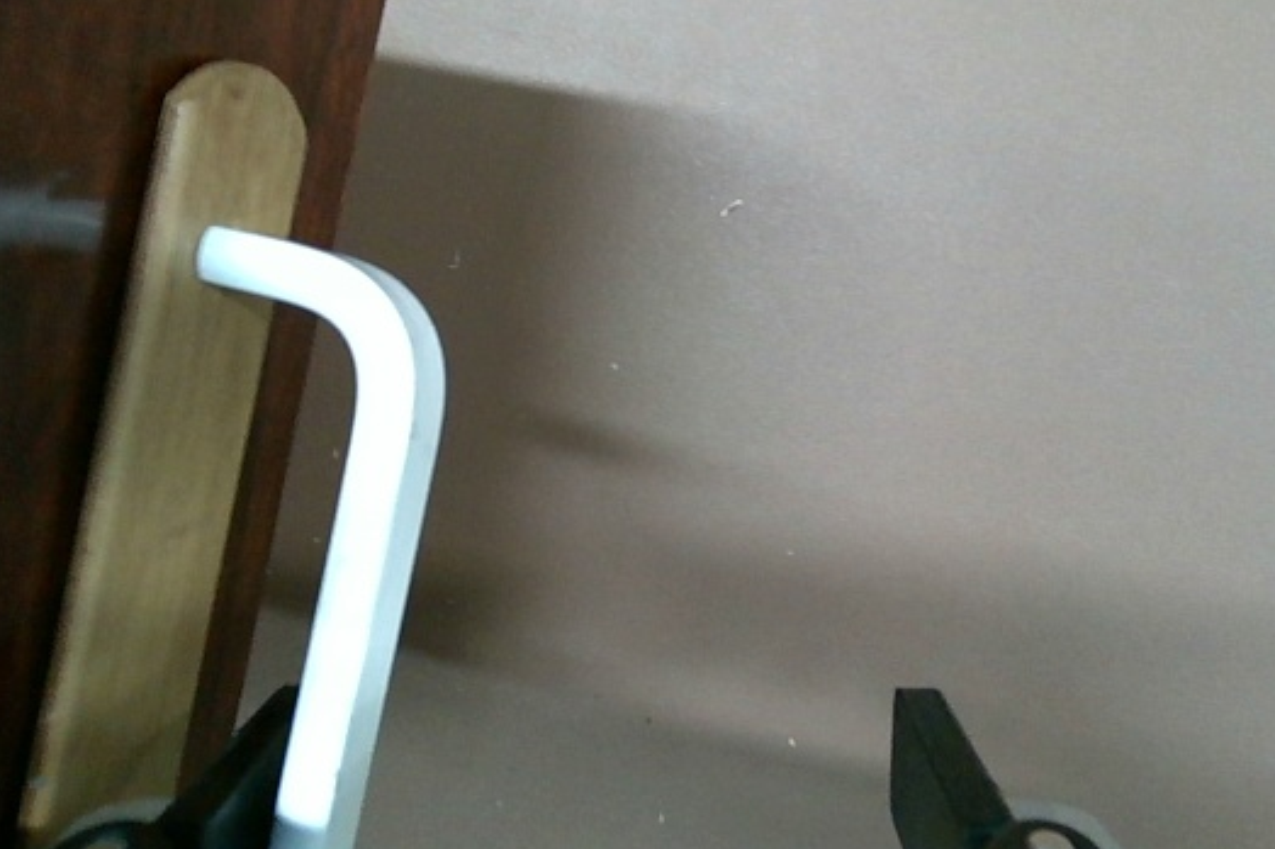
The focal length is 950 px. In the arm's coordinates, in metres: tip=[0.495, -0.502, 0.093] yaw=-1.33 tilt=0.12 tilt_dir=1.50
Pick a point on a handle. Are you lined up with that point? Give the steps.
Handle: pixel (368, 495)
Where the gripper would land: (686, 559)
Error right in the image ≈ -0.019 m
Error up in the image ≈ 0.049 m
Image right, in the arm's axes = (cos(yaw), sin(yaw)) = (cos(-1.33), sin(-1.33)) = (0.238, -0.971)
Image up, in the arm's axes = (-sin(yaw), cos(yaw)) = (0.971, 0.238)
Move = error right × image right + error up × image up = -0.019 × (0.238, -0.971) + 0.049 × (0.971, 0.238) = (0.043, 0.030) m
Goal = tip + move = (0.495, -0.502) + (0.043, 0.030) = (0.538, -0.472) m
Distance to move = √(0.043² + 0.030²) = 0.052 m
Lined up (within 0.02 m)? 0.052 ≥ 0.02, so no
